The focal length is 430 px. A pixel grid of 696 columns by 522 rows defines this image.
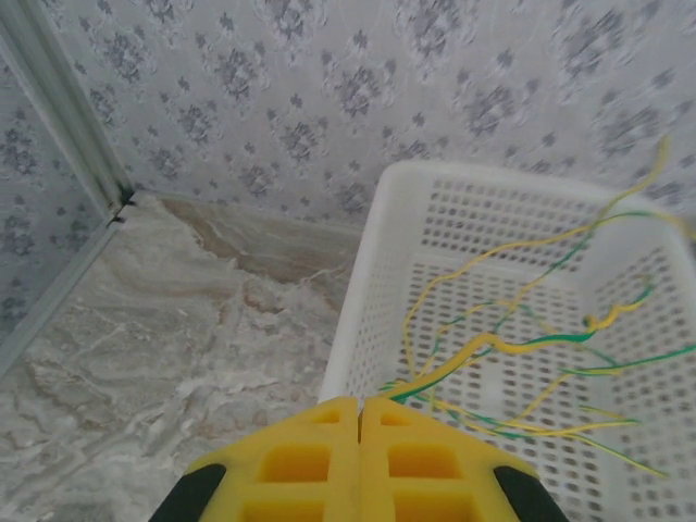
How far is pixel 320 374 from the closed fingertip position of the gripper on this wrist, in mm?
302

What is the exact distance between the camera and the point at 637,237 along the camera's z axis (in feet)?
1.257

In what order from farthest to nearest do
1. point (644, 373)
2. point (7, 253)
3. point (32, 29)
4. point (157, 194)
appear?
1. point (157, 194)
2. point (7, 253)
3. point (32, 29)
4. point (644, 373)

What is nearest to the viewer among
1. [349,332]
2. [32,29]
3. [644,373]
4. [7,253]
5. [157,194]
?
[349,332]

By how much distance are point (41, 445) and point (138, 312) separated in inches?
5.19

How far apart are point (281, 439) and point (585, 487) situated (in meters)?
0.351

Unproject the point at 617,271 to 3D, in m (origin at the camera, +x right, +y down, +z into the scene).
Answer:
(0.251, 0.009, 0.402)

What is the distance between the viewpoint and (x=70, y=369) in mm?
382

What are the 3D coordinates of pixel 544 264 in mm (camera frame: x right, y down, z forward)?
(198, 3, 440)

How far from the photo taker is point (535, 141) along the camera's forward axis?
1.240 ft

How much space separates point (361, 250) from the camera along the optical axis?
0.340 metres

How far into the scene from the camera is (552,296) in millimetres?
435

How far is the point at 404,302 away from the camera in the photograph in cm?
42.3

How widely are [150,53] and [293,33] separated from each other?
0.148 meters

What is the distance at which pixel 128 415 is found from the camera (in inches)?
14.11

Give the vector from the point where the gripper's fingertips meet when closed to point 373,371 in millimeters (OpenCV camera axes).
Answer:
(15, 54, 254)

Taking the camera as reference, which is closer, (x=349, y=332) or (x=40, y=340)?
(x=349, y=332)

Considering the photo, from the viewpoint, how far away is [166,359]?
39.1 cm

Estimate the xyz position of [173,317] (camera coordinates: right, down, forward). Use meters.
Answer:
(-0.177, 0.054, 0.419)

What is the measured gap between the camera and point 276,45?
36.4 cm

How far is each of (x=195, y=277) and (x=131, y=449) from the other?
17.3 cm

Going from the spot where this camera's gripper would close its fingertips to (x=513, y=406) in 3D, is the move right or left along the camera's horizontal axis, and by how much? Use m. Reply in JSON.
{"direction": "right", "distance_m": 0.137}

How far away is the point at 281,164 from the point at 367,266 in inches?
7.80

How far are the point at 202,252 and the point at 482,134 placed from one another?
31.3 centimetres

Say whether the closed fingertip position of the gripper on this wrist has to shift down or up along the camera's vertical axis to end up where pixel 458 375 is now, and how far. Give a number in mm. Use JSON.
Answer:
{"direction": "down", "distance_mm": 67}

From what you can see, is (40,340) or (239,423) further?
(40,340)

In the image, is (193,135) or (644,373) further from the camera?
(193,135)
